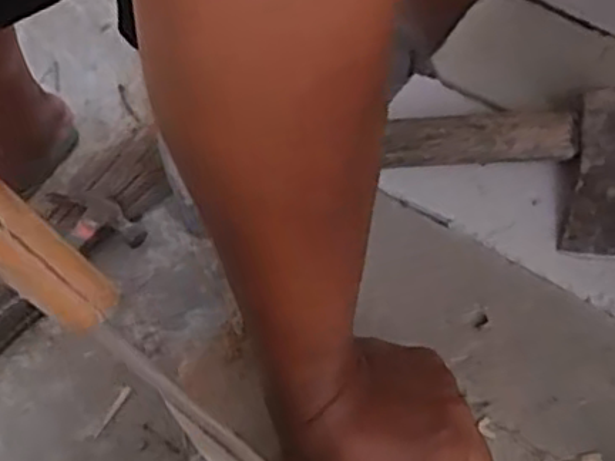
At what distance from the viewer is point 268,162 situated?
0.303 meters

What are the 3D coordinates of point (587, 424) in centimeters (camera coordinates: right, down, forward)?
(16.7, 11.6, 49.2)

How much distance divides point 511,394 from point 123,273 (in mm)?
643

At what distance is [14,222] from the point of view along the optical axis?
0.956 feet

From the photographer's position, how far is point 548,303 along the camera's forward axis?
0.535m

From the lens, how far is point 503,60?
623mm

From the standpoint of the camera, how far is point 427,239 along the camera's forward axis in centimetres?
55.7

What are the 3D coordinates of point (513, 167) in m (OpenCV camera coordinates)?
(0.143, -0.043, 0.581)

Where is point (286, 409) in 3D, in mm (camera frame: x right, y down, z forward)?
(-9, 88, 414)

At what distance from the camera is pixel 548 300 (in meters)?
0.536

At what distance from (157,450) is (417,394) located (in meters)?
0.555

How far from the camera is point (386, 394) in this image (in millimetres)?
433

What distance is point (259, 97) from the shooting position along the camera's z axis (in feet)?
0.931

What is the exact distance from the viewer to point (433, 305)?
53.5 centimetres

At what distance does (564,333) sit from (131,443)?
56.7 cm
